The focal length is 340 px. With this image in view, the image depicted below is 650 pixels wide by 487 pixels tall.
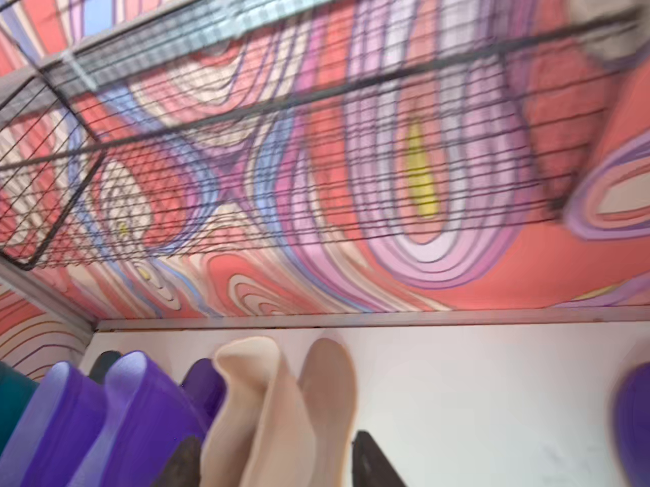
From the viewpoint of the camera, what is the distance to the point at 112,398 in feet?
0.90

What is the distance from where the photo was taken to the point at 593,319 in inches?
19.95

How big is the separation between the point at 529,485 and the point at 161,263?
0.58 metres

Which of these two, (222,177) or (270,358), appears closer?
(270,358)

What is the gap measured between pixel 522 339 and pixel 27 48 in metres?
0.67

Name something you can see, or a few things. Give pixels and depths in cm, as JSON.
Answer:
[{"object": "lone beige boot", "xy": [256, 429], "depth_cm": 24.7}]

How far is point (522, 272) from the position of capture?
50.0 cm

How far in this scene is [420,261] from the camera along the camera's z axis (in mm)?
505

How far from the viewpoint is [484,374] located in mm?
485

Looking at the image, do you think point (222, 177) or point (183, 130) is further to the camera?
point (222, 177)

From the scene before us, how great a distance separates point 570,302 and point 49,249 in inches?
33.36

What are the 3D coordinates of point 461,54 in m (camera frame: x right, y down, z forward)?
(0.112, -0.148, 0.314)

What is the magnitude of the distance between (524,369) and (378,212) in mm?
272

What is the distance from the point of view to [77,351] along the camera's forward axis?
0.71 m

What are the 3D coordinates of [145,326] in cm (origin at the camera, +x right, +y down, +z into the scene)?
(-39.6, 17.1, 69.4)

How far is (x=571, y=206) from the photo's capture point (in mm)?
419

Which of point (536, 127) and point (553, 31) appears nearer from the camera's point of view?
point (553, 31)

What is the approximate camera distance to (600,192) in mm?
403
